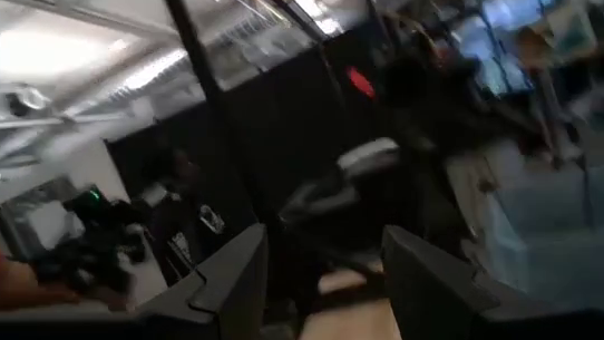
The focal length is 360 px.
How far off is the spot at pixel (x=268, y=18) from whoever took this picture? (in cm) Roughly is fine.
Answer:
Roughly 457 centimeters.
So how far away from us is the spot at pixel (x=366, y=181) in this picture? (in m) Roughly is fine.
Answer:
Depth: 1.22 meters.
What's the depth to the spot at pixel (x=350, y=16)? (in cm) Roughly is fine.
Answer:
Its depth is about 455 centimeters.
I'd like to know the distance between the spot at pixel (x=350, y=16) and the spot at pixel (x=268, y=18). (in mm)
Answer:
Around 1026 millimeters.
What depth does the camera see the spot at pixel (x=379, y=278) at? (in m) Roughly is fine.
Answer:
The camera is 0.84 meters from the spot at pixel (x=379, y=278).
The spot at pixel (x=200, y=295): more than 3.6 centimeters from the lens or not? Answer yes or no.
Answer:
Yes
